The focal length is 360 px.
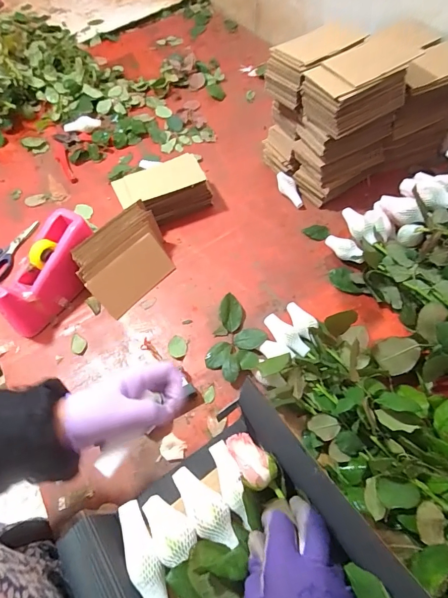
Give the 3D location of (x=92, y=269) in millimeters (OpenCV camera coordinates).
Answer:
(-214, -47, 589)

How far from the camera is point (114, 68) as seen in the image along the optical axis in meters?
1.003

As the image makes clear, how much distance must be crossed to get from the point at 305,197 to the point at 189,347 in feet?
1.229

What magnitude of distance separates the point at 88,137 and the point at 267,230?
19.30 inches

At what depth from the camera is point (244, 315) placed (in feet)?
1.954

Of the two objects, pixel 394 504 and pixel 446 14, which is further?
pixel 446 14

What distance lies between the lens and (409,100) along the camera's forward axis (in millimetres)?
589

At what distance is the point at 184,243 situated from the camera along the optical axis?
27.02 inches

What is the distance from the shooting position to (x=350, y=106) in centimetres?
53.2

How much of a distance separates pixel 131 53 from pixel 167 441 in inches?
43.14

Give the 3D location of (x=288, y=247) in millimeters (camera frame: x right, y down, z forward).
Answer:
(120, -95, 671)

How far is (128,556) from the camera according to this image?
12.52 inches

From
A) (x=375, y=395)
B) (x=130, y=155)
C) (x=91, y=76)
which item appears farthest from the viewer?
(x=91, y=76)

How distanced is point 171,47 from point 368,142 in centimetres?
73.0

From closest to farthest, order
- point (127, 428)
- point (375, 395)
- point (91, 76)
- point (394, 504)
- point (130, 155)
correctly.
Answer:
point (127, 428) < point (394, 504) < point (375, 395) < point (130, 155) < point (91, 76)

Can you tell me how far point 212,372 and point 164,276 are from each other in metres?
0.198

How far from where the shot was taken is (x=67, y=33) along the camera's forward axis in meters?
1.118

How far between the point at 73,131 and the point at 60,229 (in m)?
0.386

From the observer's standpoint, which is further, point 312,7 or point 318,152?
point 312,7

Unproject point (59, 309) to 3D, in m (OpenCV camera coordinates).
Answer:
(-0.281, 0.018, 0.619)

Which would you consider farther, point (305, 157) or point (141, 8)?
point (141, 8)

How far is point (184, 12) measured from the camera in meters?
1.155

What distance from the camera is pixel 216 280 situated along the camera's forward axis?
0.638 metres
